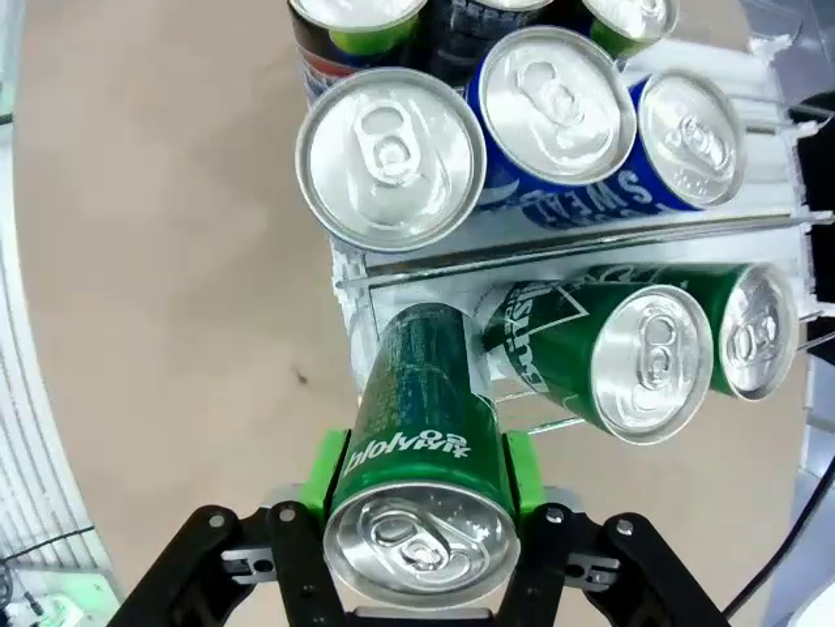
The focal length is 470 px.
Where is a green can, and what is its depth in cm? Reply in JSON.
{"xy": [419, 529], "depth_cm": 9.8}
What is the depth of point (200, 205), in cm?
24.8
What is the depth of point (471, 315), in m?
0.268
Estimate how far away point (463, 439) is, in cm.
11.2
